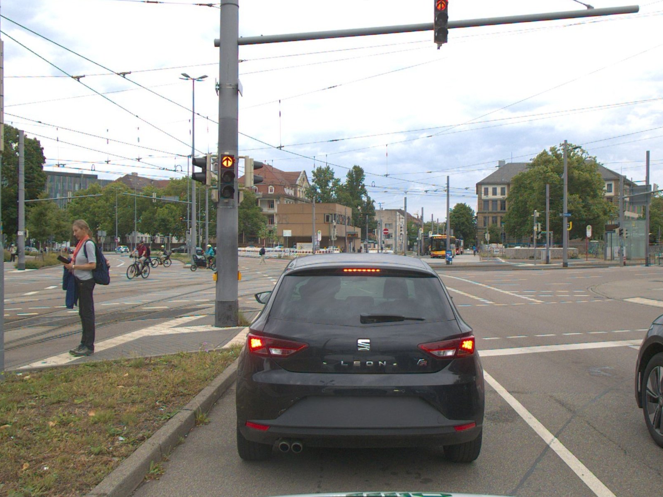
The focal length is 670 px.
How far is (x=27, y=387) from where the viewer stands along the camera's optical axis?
703 centimetres

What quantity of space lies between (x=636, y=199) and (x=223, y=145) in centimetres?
4722

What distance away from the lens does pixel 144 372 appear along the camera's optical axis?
310 inches

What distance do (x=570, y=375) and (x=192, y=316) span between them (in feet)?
30.7

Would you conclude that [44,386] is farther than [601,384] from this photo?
No

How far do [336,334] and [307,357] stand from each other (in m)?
0.23

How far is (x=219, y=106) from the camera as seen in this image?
517 inches

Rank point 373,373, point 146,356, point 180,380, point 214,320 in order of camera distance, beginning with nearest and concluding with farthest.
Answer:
point 373,373
point 180,380
point 146,356
point 214,320

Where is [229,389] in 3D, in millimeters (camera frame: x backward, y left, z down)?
(-7075, 1067, 1404)

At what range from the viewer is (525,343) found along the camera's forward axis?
11.1m

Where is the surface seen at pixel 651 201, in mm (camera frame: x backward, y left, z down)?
(-51098, -24987, -3540)

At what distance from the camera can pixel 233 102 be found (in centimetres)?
1299

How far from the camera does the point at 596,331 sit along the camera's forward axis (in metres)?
12.9

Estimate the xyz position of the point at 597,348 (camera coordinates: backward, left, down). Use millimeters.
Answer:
(-10600, -4291, 1529)

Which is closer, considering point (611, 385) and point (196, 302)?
point (611, 385)

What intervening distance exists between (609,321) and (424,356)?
1240 centimetres

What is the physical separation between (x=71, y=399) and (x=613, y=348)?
814 cm

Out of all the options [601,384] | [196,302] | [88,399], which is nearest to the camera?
[88,399]

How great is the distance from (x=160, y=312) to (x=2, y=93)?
1077cm

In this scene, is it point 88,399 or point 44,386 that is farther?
point 44,386

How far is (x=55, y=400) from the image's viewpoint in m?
6.34

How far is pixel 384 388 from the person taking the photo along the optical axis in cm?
409

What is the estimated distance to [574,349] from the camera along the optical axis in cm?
1048
